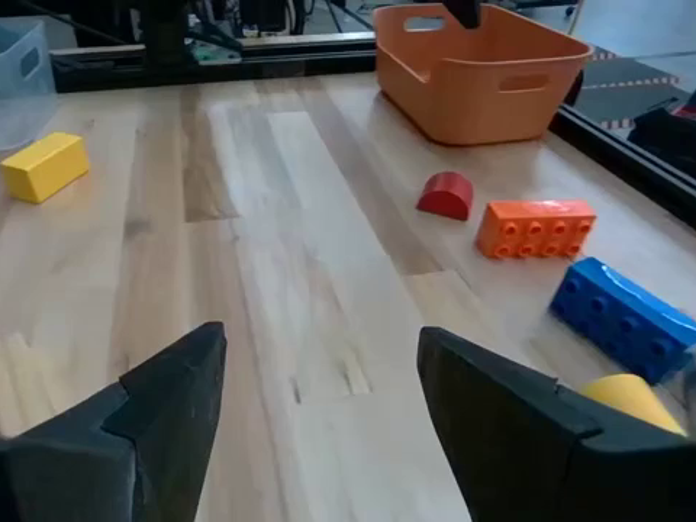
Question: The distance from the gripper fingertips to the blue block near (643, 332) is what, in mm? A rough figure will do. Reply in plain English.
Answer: Distance from the fingertips to the blue block near (643, 332): 205mm.

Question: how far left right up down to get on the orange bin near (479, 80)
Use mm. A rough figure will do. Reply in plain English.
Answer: Lining the jaws up with the orange bin requires a translation of 149mm right and 62mm up.

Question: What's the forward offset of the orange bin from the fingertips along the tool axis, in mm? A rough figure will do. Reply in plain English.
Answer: Along the tool axis, the orange bin sits beyond the tool tip by 312mm.

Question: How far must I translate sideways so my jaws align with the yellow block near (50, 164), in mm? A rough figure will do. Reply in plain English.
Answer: The lateral offset of the yellow block near (50, 164) from the gripper fingertips is 188mm left.

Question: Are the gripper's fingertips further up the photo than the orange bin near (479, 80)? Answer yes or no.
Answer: No.

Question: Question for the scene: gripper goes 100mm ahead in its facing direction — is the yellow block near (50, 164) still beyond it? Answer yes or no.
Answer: yes

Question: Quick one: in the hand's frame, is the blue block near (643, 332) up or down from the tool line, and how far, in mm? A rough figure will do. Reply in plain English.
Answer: In the end effector's frame, the vertical correction needed to align with the blue block near (643, 332) is 56mm down.

